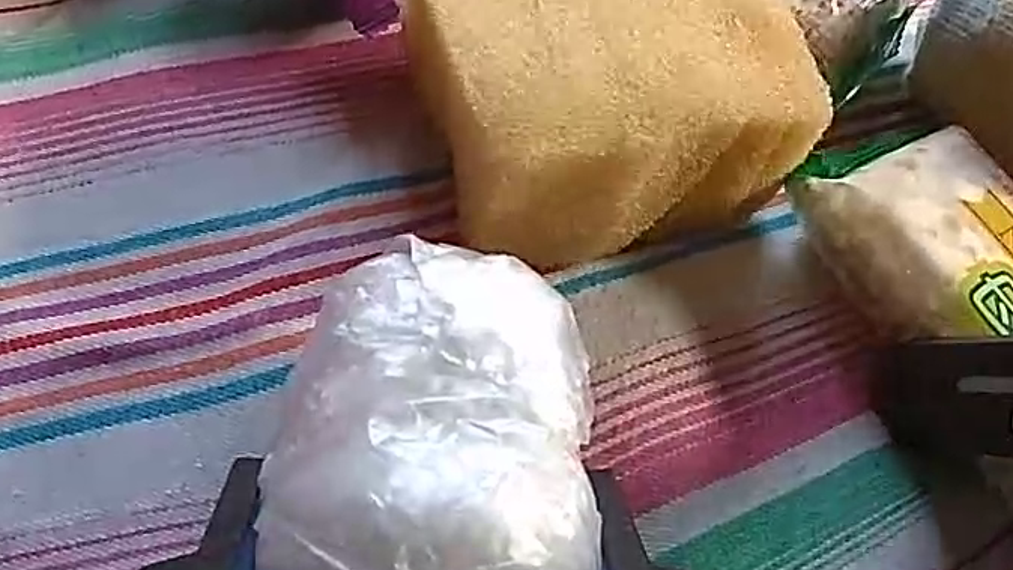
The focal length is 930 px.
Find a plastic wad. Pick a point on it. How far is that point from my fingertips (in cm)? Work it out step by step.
Where the fingertips would meet: pixel (415, 492), depth ≈ 13.1 cm
Plastic wad: pixel (433, 540), depth ≈ 8.7 cm
Forward = object depth - fingertip depth = 8.7 - 13.1 = -4.4 cm
Right of the fingertips ≈ 0.2 cm
Down from the fingertips ≈ -0.7 cm
Total distance = √(forward² + right² + down²) = √((-4.4)² + 0.2² + (-0.7)²) = 4.5 cm
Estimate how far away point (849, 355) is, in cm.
14.9
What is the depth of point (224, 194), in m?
0.156
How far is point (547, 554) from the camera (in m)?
0.089
